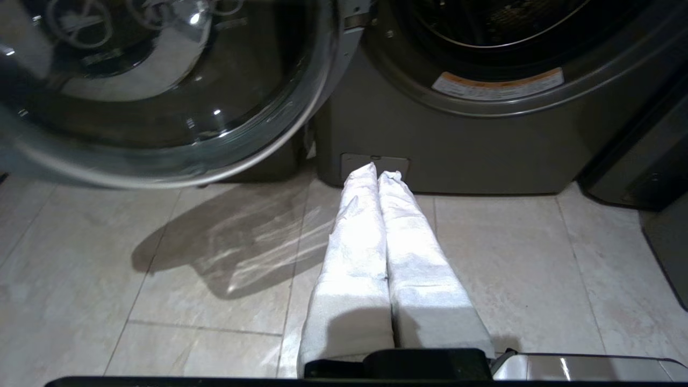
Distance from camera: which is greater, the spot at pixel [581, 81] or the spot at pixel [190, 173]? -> spot at pixel [581, 81]
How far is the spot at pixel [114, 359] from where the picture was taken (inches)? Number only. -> 28
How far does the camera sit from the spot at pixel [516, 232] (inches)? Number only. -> 35
